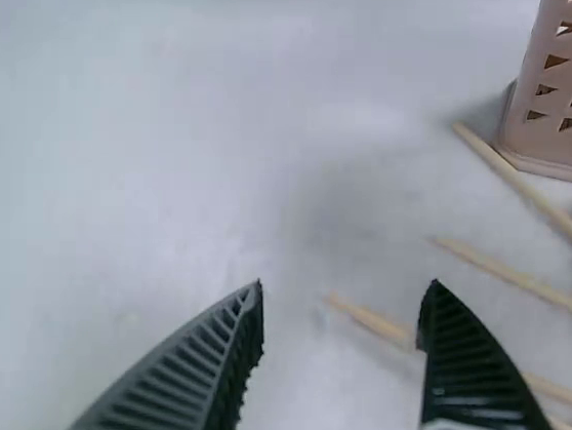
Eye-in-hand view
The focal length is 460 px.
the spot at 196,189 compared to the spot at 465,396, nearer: the spot at 465,396
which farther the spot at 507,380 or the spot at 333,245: the spot at 333,245
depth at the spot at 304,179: 24.8 centimeters
